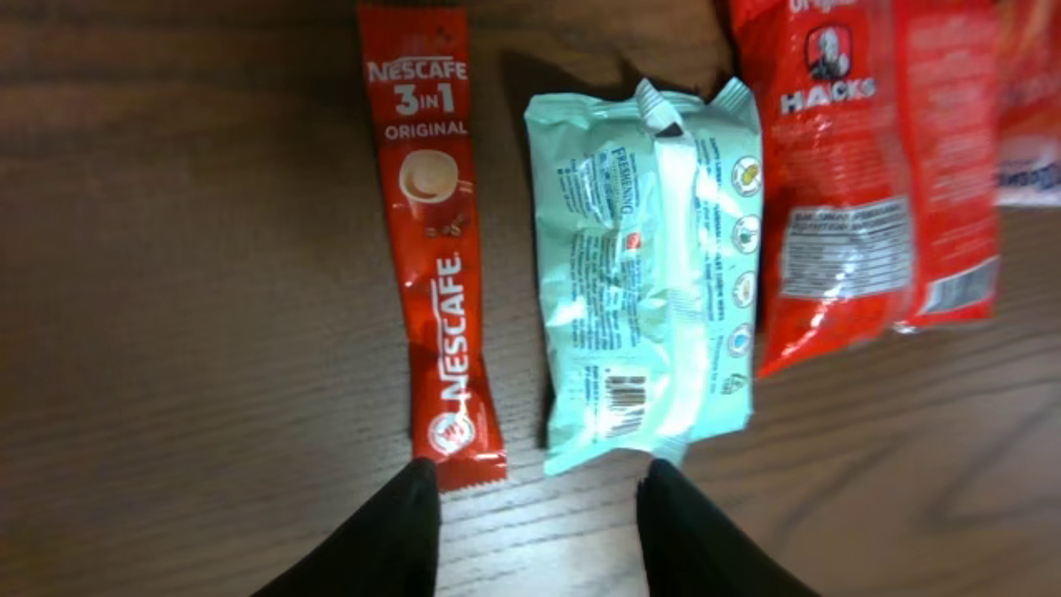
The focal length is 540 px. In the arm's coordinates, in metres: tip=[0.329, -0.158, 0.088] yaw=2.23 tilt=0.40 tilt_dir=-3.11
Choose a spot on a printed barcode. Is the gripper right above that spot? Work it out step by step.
Printed barcode: pixel (624, 387)
Spot straight below the gripper: (473, 366)
Offset right in the image ≈ 0.049 m
Offset up in the image ≈ -0.008 m
Image right, in the arm's axes = (cos(yaw), sin(yaw)) = (cos(2.23), sin(2.23)) = (-0.612, 0.790)
Image up, in the arm's axes = (-sin(yaw), cos(yaw)) = (-0.790, -0.612)
Move = offset right * image right + offset up * image up = 0.049 * (-0.612, 0.790) + (-0.008) * (-0.790, -0.612) = (-0.024, 0.044) m
Target = tip + move = (0.329, -0.158) + (-0.024, 0.044) = (0.305, -0.114) m
Length of the move = sqrt((-0.024)^2 + 0.044^2) = 0.050 m
Lined up (within 0.02 m)? 0.050 >= 0.02, so no
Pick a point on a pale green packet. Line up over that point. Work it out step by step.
Pale green packet: pixel (647, 160)
Spot straight below the gripper: (473, 366)
Offset right in the image ≈ 0.053 m
Offset up in the image ≈ 0.067 m
Image right, in the arm's axes = (cos(yaw), sin(yaw)) = (cos(2.23), sin(2.23)) = (-0.612, 0.790)
Image up, in the arm's axes = (-sin(yaw), cos(yaw)) = (-0.790, -0.612)
Move = offset right * image right + offset up * image up = 0.053 * (-0.612, 0.790) + 0.067 * (-0.790, -0.612) = (-0.085, 0.001) m
Target = tip + move = (0.329, -0.158) + (-0.085, 0.001) = (0.244, -0.157) m
Length of the move = sqrt((-0.085)^2 + 0.001^2) = 0.085 m
Already lined up (within 0.02 m)? 0.085 >= 0.02, so no
